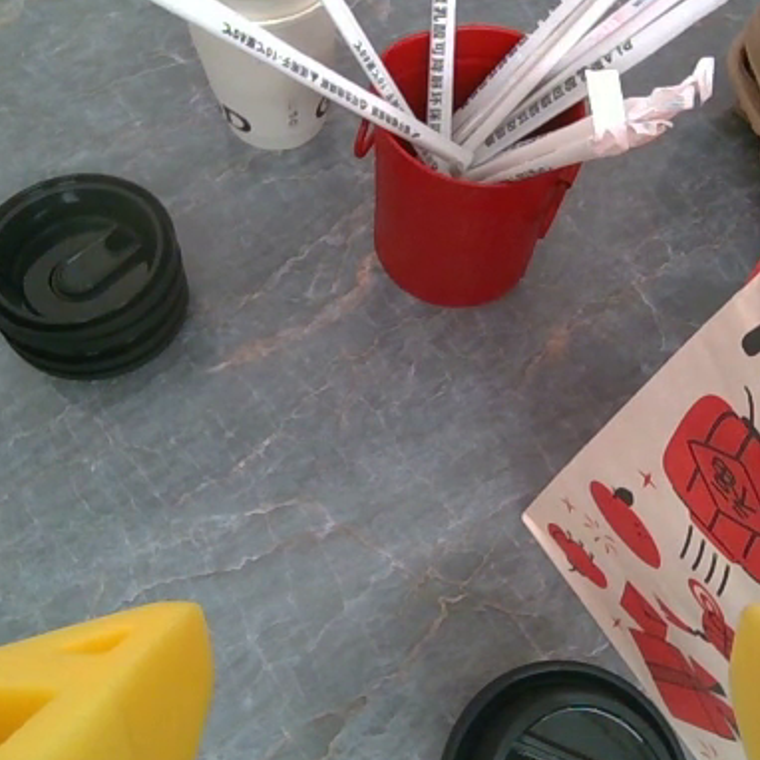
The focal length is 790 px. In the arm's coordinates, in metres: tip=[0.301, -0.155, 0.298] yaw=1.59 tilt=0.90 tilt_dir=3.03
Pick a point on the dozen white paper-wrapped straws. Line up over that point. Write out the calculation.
Dozen white paper-wrapped straws: pixel (573, 30)
Spot straight below the gripper: (378, 695)
Error right in the picture: about 0.068 m
Error up in the picture: about 0.263 m
Picture right, in the arm's axes = (cos(yaw), sin(yaw)) = (cos(1.59), sin(1.59)) = (-0.019, 1.000)
Picture up, in the arm's axes = (-sin(yaw), cos(yaw)) = (-1.000, -0.019)
Move = error right * picture right + error up * picture up = 0.068 * (-0.019, 1.000) + 0.263 * (-1.000, -0.019) = (-0.264, 0.063) m
New position = tip + move = (0.301, -0.155) + (-0.264, 0.063) = (0.037, -0.092) m
Distance to move = sqrt((-0.264)^2 + 0.063^2) = 0.271 m
Lined up already (within 0.02 m)? 0.271 >= 0.02, so no
